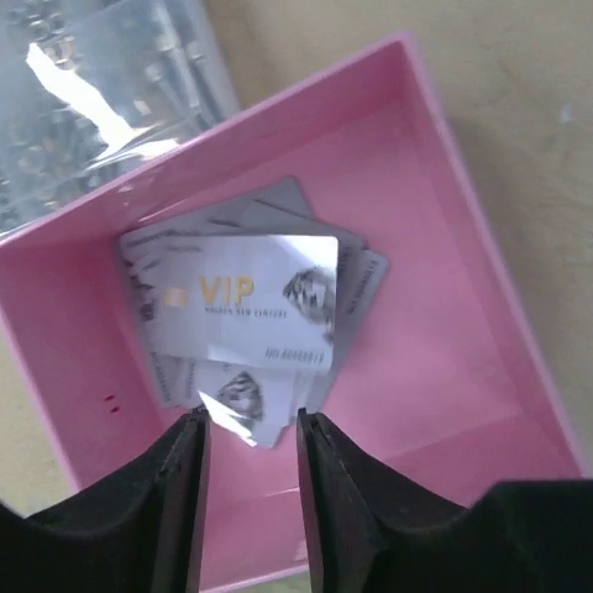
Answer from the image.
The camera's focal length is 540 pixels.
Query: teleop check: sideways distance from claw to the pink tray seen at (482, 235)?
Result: 69 millimeters right
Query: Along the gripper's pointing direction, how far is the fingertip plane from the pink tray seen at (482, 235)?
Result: 47 millimeters
